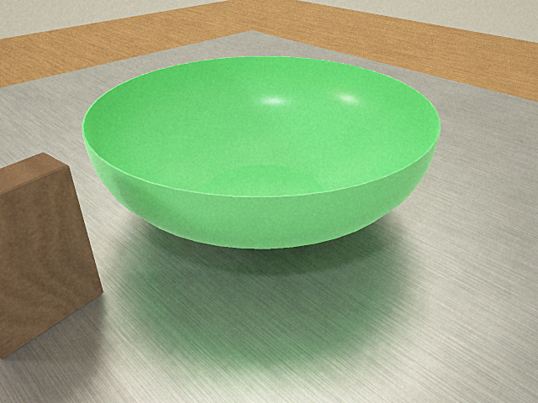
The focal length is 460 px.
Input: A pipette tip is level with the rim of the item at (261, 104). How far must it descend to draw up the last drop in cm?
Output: 7.7 cm.
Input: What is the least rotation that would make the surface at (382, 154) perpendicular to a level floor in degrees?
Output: 49°.
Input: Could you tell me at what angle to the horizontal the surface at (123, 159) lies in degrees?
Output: 48°.
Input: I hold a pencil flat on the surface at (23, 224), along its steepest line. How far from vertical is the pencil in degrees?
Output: 0°.
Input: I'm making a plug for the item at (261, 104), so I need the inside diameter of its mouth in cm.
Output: 24.5 cm.
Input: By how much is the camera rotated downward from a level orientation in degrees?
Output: 33°.
